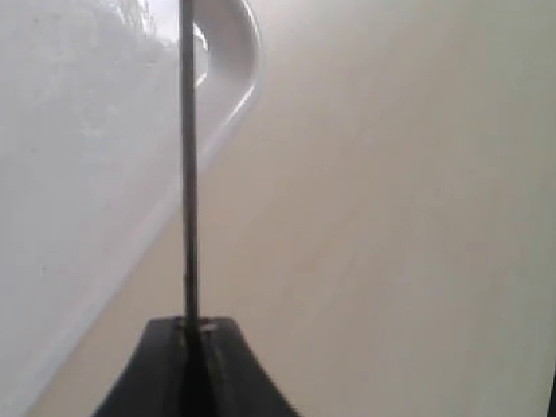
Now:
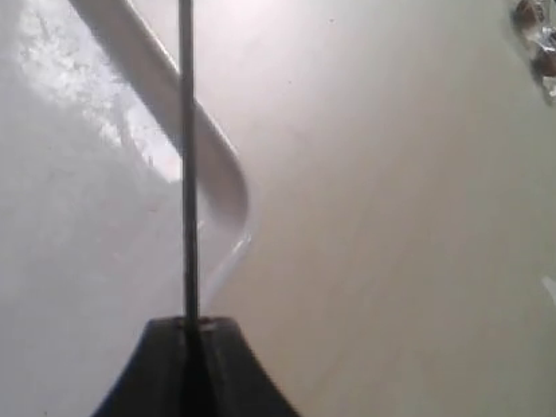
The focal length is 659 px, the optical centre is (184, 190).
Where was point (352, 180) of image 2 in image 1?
[368, 32]
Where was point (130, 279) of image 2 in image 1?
[128, 133]
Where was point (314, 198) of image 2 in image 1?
[327, 50]
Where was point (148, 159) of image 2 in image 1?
[144, 3]
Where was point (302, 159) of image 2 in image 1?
[315, 7]
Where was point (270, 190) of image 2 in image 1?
[279, 41]
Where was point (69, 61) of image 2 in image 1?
out of view
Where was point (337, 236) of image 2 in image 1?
[350, 91]
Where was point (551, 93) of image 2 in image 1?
out of view
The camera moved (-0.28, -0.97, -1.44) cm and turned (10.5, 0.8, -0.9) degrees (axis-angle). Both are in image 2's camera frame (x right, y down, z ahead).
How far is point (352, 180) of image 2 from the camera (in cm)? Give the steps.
Same point in image 1: (368, 32)
Lens distortion: small
With the camera's turn undone = (368, 32) rotated by (-10.5, -0.8, 0.9) degrees = (355, 159)
Parallax in y = 159 − 180 = -21 px
Pixels from centre = 159 − 190 = -31 px
Depth = (focal length × move down − pixels from centre × move ahead) ÷ parallax = (659 × (-0.97) − (-31) × (-1.44)) ÷ (-21) = (-639.23 − 44.64) ÷ (-21) = -683.87 ÷ (-21) = 32.6 cm
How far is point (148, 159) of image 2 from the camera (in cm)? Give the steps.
Same point in image 1: (144, 3)
Lens distortion: small
With the camera's turn undone = (144, 3) rotated by (-10.5, -0.8, 0.9) degrees = (138, 128)
Parallax in y = 128 − 159 = -31 px
Pixels from centre = 128 − 190 = -62 px
Depth = (focal length × move down − pixels from centre × move ahead) ÷ parallax = (659 × (-0.97) − (-62) × (-1.44)) ÷ (-31) = (-639.23 − 89.28) ÷ (-31) = -728.51 ÷ (-31) = 23.5 cm
